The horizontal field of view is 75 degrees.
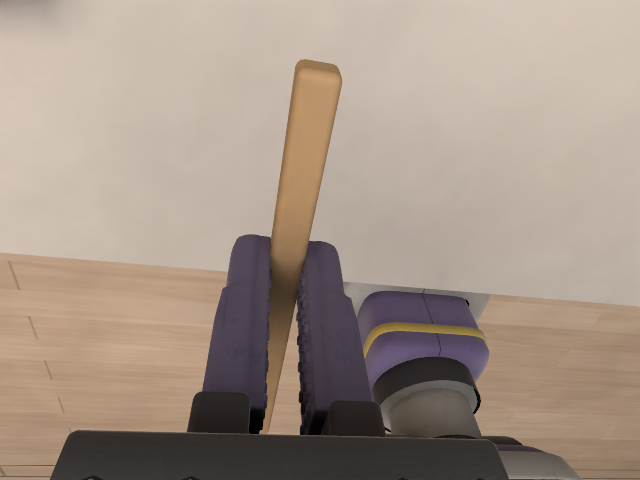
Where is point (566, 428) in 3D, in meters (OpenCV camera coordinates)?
(1.253, 0.958, 2.121)

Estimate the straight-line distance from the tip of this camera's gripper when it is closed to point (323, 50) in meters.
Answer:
0.12

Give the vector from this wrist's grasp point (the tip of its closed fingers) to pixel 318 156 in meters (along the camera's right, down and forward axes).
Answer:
(0.011, -0.025, -0.032)

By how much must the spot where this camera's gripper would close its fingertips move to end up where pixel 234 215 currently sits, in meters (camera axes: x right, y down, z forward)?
(-0.040, -0.020, 0.122)

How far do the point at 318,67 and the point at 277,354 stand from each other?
9.4cm

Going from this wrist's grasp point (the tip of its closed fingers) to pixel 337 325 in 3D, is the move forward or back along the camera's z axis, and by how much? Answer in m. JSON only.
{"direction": "back", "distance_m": 0.030}

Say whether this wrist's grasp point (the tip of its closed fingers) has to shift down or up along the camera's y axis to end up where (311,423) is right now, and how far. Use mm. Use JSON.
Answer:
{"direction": "down", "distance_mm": 32}

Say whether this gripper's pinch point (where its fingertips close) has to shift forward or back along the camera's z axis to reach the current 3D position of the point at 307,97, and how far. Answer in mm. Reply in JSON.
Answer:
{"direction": "back", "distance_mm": 41}

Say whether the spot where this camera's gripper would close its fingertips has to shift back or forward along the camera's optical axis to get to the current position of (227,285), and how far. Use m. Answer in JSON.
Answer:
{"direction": "back", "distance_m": 0.023}

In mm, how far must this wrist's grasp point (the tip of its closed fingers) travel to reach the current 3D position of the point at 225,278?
1223

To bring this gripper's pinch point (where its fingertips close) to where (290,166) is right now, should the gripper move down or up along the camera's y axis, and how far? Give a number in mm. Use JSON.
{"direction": "up", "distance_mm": 23}

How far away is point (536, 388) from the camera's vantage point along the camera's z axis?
1.86 metres

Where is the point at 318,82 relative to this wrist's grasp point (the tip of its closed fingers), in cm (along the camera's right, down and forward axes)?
(1.1, -3.9, -4.3)

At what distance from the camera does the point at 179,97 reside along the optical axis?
20.6cm

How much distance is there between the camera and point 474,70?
20.7 cm

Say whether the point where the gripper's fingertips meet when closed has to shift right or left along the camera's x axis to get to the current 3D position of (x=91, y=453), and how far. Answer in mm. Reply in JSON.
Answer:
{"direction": "left", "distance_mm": 21}

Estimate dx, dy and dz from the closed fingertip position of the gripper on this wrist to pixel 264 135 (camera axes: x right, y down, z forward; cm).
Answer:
(-1.8, -6.1, 9.1)

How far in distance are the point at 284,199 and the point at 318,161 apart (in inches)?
0.53

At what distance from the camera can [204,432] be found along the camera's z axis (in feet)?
0.23
